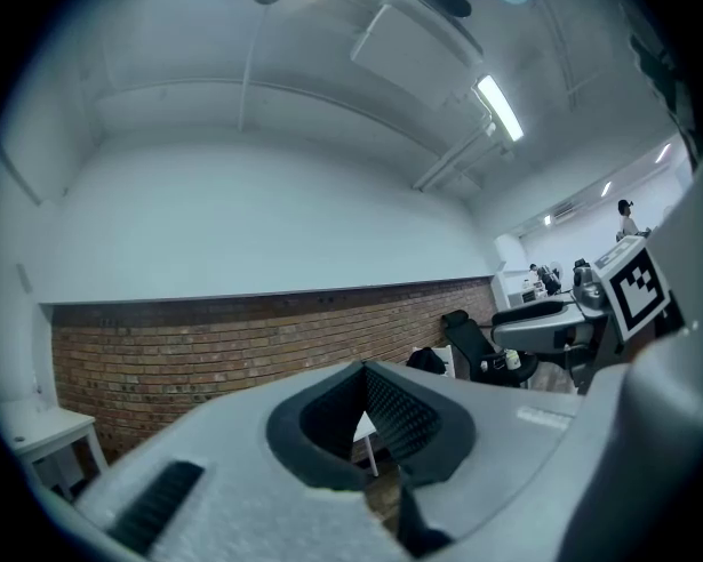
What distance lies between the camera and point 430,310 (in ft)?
5.623

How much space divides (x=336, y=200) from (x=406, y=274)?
90.8 centimetres

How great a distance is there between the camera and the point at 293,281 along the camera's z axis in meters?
1.060

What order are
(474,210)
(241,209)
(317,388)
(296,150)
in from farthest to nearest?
(474,210), (296,150), (241,209), (317,388)

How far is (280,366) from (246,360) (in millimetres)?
216

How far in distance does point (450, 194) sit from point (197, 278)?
3.627 meters

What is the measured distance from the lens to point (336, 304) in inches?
50.74

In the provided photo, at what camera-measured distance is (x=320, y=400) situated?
71mm

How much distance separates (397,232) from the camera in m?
1.646

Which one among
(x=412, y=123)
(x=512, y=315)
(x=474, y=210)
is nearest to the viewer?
(x=512, y=315)

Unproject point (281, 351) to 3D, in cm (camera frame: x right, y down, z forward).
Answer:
(-44.9, 45.2, 102.4)

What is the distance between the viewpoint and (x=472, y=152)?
183.5 centimetres

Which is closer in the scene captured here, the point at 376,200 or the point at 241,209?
the point at 241,209

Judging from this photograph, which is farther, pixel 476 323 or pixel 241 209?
pixel 476 323

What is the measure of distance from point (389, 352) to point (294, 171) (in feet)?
5.707

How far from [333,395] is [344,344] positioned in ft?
3.971

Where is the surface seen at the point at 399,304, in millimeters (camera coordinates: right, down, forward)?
(443, 217, 1549)

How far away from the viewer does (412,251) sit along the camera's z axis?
1656 mm

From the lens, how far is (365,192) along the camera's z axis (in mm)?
1618

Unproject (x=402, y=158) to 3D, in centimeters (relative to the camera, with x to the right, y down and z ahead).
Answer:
(67.1, -163.0, 194.1)

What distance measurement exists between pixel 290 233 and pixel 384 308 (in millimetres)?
965

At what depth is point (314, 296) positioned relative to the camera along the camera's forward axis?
123.6 cm
